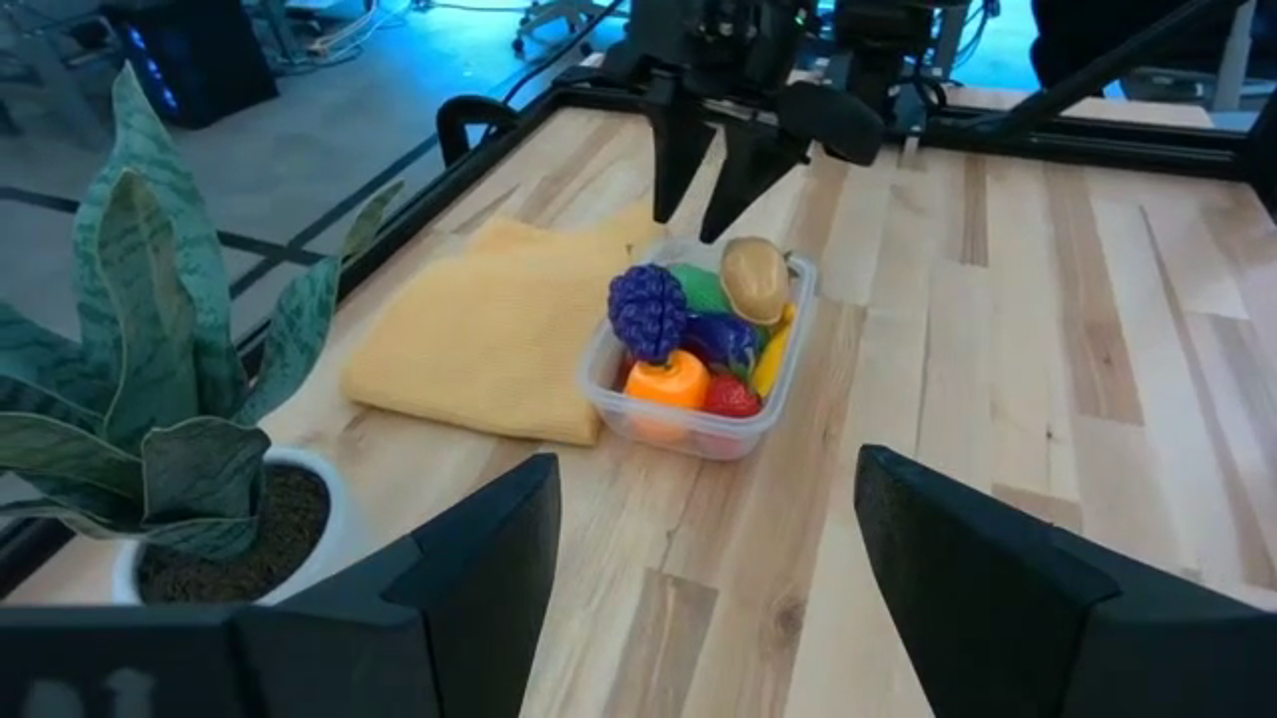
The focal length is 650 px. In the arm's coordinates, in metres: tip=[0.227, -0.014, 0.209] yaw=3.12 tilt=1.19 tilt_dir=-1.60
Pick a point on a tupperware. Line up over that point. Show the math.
Tupperware: pixel (679, 431)
Where the gripper would land: below the picture
Error right in the picture ≈ 0.012 m
Error up in the picture ≈ 0.186 m
Picture right, in the arm's axes = (cos(yaw), sin(yaw)) = (cos(3.12), sin(3.12)) = (-1.000, 0.022)
Picture up, in the arm's axes = (-sin(yaw), cos(yaw)) = (-0.022, -1.000)
Move = error right · picture right + error up · picture up = 0.012 · (-1.000, 0.022) + 0.186 · (-0.022, -1.000) = (-0.016, -0.186) m
Target = tip + move = (0.227, -0.014) + (-0.016, -0.186) = (0.211, -0.200) m
Distance to move = √((-0.016)² + (-0.186)²) = 0.187 m
Lined up before the move (within 0.02 m)? 0.187 ≥ 0.02, so no
